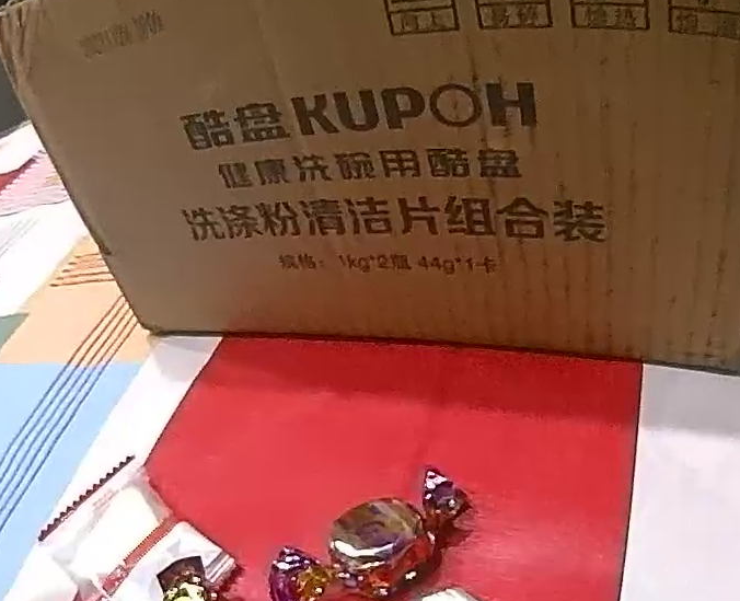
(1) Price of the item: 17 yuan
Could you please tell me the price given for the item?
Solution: The price given for the item is 17 yuan.
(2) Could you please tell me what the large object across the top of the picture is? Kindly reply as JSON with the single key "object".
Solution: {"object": "cardboard box"}
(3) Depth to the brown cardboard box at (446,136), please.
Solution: Approximately 174 mm.
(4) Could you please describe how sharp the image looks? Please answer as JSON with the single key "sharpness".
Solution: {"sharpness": "somewhat soft and grainy"}
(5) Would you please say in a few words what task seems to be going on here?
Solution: Possibly picking up wrapped sweets
